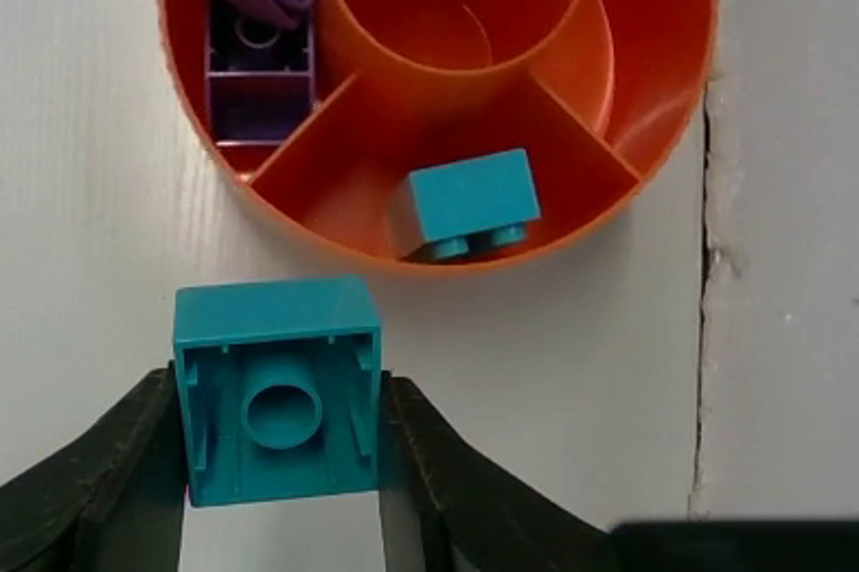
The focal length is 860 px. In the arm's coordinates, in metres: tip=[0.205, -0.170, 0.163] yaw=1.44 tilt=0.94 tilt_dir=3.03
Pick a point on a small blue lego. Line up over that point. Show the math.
Small blue lego: at (275, 358)
Going straight down, the gripper lands at: (285, 399)
Offset right in the image ≈ -0.002 m
Offset up in the image ≈ 0.007 m
Image right, in the arm's axes = (cos(yaw), sin(yaw)) = (cos(1.44), sin(1.44)) = (0.130, 0.991)
Image up, in the arm's axes = (-sin(yaw), cos(yaw)) = (-0.991, 0.130)
Move = offset right · image right + offset up · image up = -0.002 · (0.130, 0.991) + 0.007 · (-0.991, 0.130) = (-0.007, -0.001) m
New position = tip + move = (0.205, -0.170) + (-0.007, -0.001) = (0.198, -0.171) m
Distance to move = √((-0.007)² + (-0.001)²) = 0.007 m
Lined up before moving (within 0.02 m)? 0.007 < 0.02, so yes
